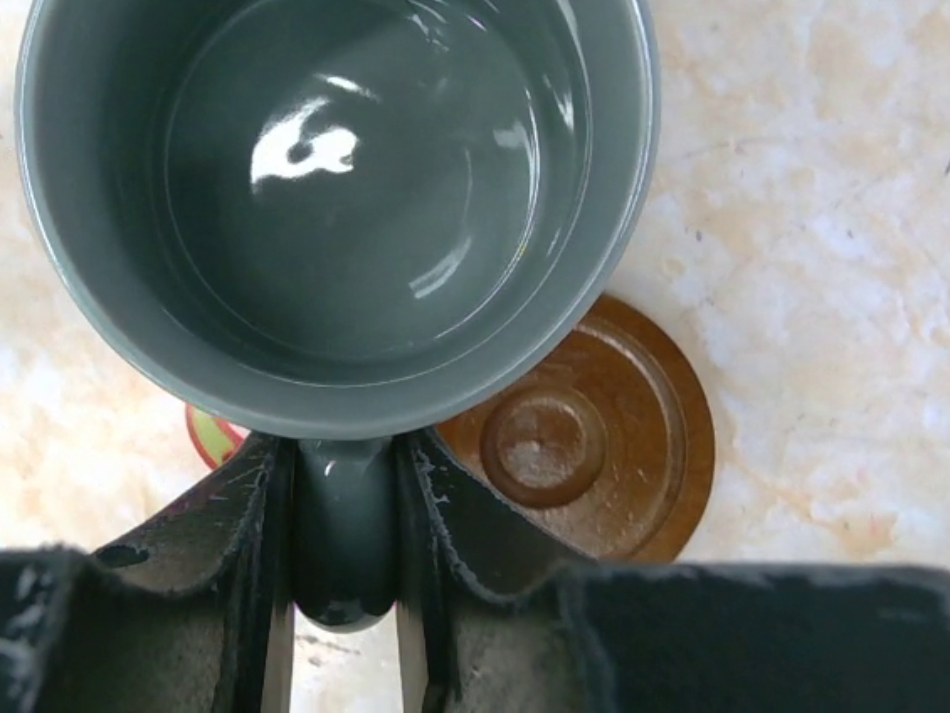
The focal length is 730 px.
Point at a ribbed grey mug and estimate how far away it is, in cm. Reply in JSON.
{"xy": [337, 86], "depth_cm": 12.8}
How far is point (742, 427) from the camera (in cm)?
24.1
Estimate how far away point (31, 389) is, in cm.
25.9
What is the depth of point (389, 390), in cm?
10.6
